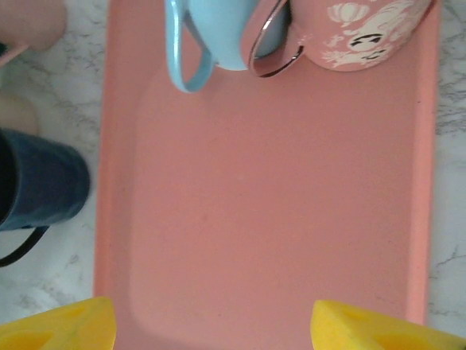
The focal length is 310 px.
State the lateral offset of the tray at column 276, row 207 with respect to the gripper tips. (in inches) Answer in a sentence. The lateral move that lines the hand up with the tray is 2 inches to the right.
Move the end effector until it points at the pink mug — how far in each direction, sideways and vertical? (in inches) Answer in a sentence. Aligning the claw with the pink mug in the gripper's frame takes 3 inches to the right and 3 inches up.
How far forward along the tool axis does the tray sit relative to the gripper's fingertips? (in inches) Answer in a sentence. Ignoring sideways offset, the tray is ahead of the fingertips along the gripper's pointing direction by 6 inches.
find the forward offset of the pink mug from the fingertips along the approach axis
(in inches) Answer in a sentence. Along the tool axis, the pink mug sits beyond the tool tip by 5 inches.
